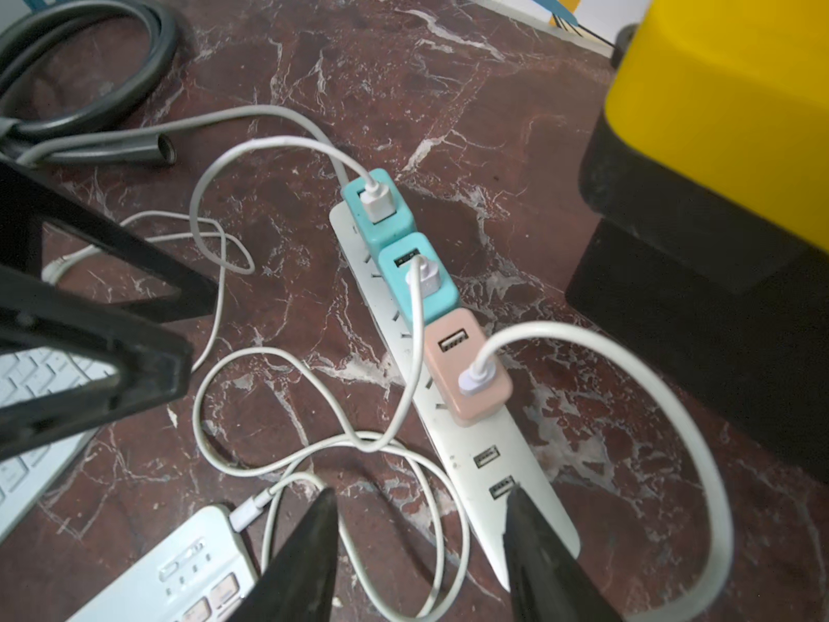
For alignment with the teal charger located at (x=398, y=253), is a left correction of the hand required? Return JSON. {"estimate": true}
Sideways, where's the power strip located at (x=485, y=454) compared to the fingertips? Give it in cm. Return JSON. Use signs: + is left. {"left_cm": -3.1}
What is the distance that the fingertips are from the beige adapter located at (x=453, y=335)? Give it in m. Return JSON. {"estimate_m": 0.067}
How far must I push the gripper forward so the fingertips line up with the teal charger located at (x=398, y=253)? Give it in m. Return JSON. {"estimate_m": 0.094}
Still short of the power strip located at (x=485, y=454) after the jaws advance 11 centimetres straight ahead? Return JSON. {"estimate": false}
